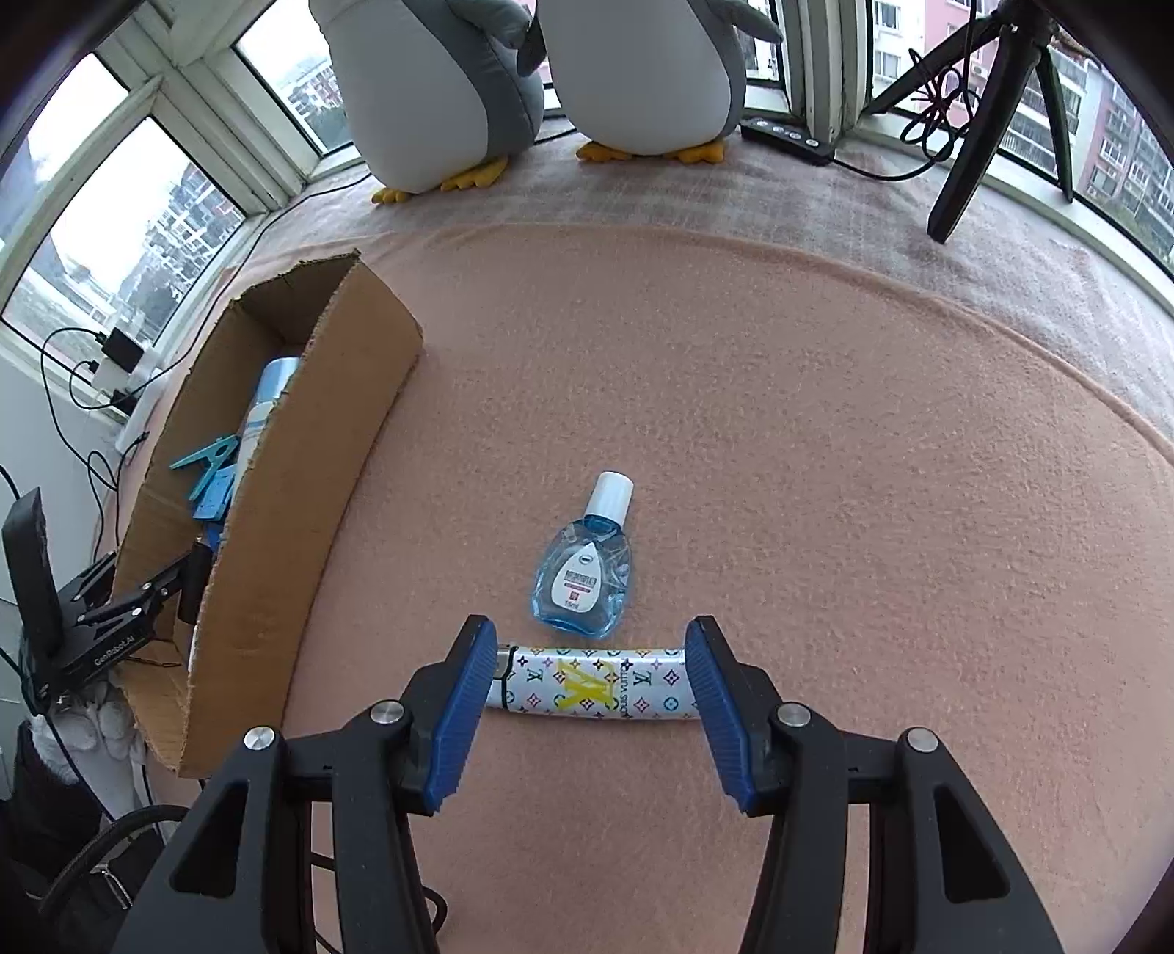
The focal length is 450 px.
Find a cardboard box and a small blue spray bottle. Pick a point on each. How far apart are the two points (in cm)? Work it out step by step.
Cardboard box: pixel (328, 312), depth ≈ 15.2 cm
Small blue spray bottle: pixel (580, 584), depth ≈ 13.9 cm
Offset across the image ≈ 14.8 cm
Depth offset = 15.2 − 13.9 = 1.3 cm
Total distance = √(offset across the image² + depth offset²) = √(14.8² + 1.3²) = 14.9 cm
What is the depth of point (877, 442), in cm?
14.3
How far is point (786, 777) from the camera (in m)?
0.06
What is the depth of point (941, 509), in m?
0.13
